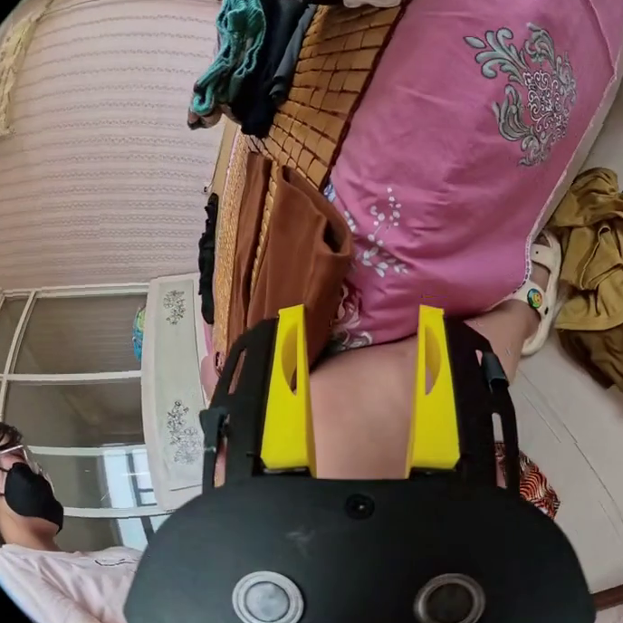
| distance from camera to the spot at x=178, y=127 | 133 centimeters |
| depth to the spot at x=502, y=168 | 13 centimeters |
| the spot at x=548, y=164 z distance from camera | 14 centimeters |
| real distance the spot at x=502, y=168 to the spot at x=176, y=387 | 178 centimeters |
